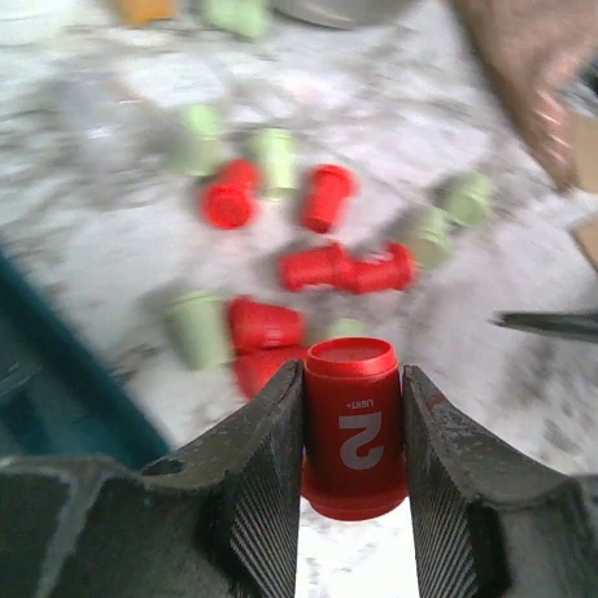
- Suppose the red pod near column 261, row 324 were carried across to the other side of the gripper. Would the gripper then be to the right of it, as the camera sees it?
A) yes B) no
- B
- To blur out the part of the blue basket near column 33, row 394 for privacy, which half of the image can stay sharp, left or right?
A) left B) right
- B
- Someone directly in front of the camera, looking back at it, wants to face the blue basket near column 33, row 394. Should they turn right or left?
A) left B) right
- B
